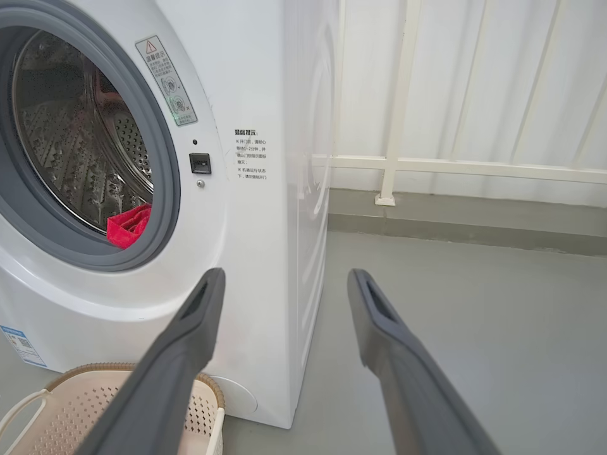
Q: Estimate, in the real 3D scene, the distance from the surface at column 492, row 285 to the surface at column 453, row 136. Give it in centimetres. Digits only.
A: 58.2
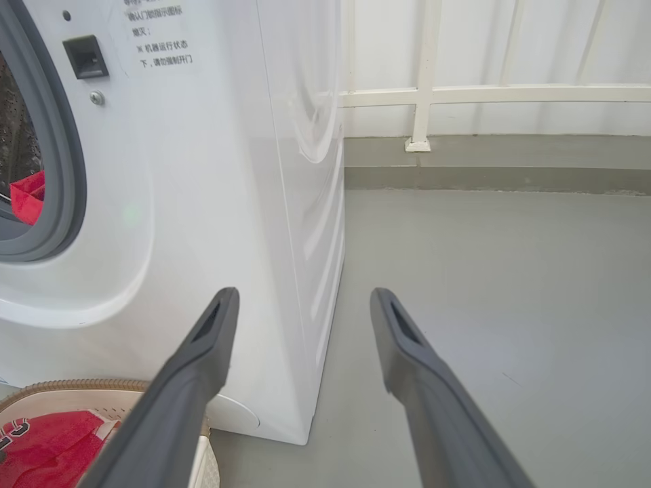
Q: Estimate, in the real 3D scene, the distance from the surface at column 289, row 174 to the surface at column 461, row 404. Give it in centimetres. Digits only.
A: 22.8
